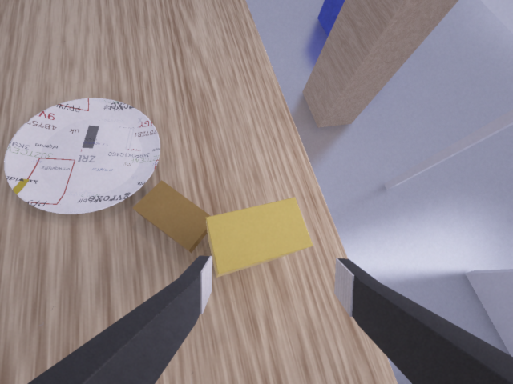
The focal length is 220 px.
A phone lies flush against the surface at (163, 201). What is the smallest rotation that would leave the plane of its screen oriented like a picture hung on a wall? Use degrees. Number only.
90
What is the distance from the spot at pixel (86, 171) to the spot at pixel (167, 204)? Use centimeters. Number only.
11.7
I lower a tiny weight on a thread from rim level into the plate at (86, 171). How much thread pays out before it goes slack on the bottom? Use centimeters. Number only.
1.1
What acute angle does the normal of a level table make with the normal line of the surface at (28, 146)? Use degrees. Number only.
23
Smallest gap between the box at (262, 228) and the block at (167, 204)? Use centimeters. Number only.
0.6
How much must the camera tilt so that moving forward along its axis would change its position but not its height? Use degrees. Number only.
65
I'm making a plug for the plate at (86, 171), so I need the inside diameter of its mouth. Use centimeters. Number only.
16.3
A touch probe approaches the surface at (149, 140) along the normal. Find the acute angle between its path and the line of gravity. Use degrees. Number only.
23
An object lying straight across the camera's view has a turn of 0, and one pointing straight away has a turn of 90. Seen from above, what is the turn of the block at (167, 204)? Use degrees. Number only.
34
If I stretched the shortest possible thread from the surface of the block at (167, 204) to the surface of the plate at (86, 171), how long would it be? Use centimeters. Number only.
1.7
